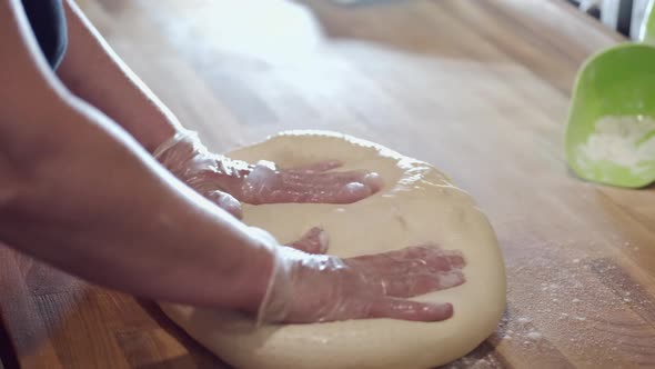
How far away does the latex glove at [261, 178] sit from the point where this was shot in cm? 113.3cm.
